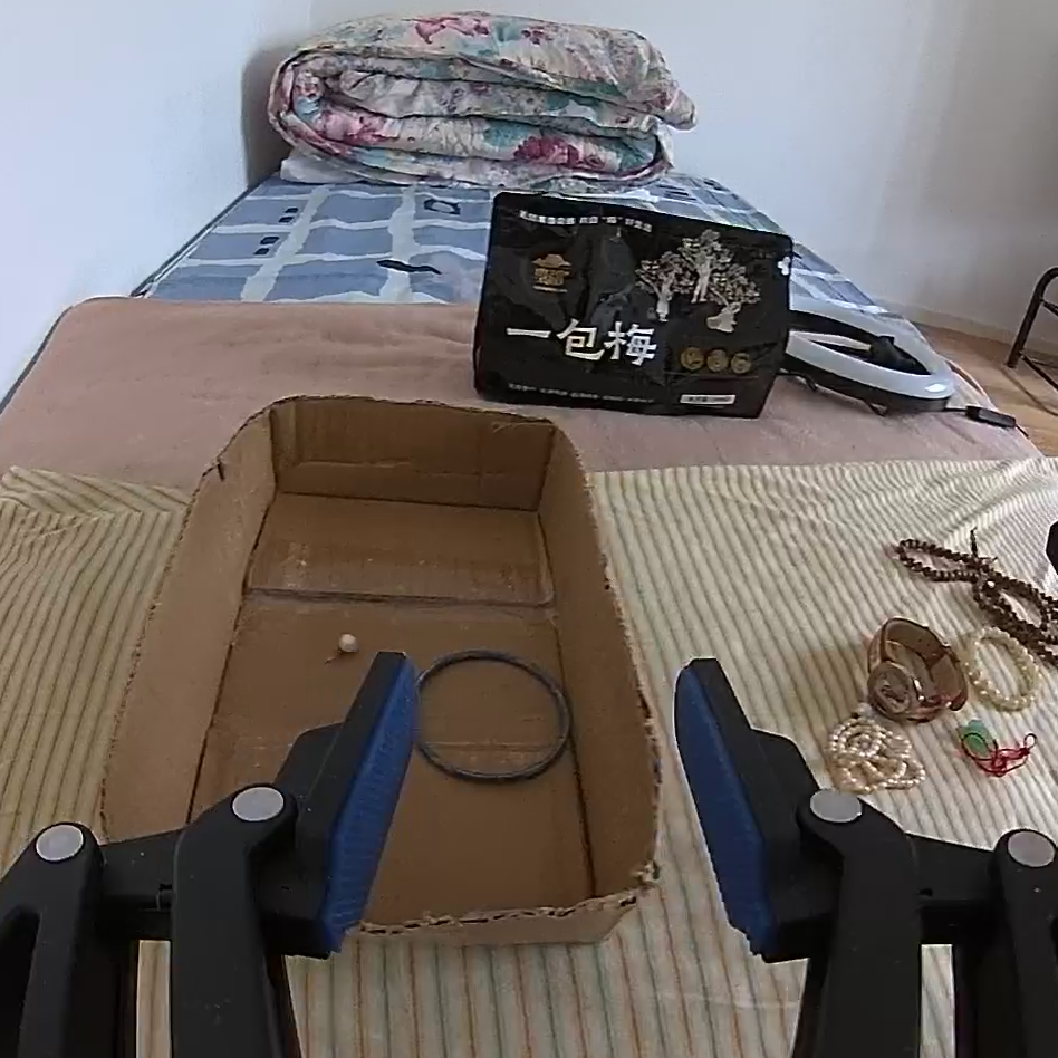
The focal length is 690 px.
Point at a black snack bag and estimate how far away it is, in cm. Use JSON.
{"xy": [608, 306], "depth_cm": 48.4}
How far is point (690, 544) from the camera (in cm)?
39.9
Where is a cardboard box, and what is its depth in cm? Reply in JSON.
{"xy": [429, 532], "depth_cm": 36.9}
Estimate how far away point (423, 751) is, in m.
0.26
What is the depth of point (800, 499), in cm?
45.1
